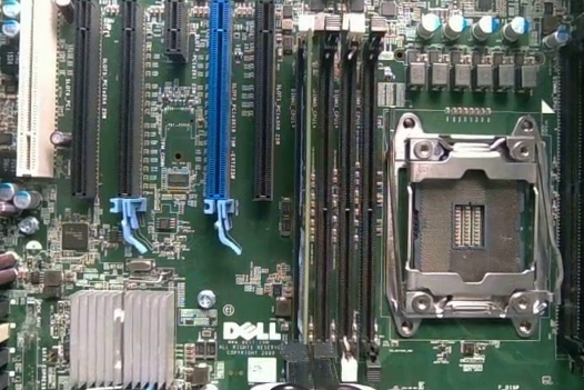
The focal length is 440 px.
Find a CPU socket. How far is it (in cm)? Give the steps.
Location: (467, 250)
Opposite edges: (469, 136), (469, 318)
Apparent size = 318 - 136 = 182 px
Actual size: about 8.4 cm
Distance = focal length * actual size / apparent size = 440 * 8.4 / 182 = 20.3 cm
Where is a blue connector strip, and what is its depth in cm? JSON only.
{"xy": [218, 203], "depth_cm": 19.2}
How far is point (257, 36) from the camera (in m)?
0.199
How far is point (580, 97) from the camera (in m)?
0.207
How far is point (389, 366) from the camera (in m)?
0.206
